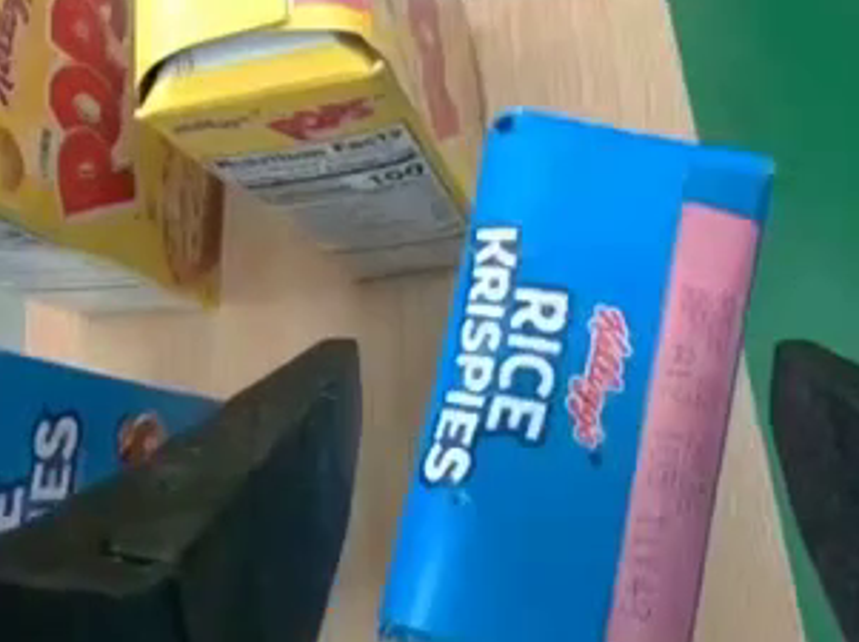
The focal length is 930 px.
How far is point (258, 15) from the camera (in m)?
0.134
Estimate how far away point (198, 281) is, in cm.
24.7
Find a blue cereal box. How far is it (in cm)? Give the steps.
Location: (555, 520)
Endpoints: (436, 373), (723, 437)
Apparent span = sqrt((723 - 436)**2 + (437 - 373)**2) = 294 px
Physical span ~ 3.7 cm
Depth = focal length * physical span / apparent span = 930 * 3.7 / 294 = 11.7 cm
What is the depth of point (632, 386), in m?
0.115
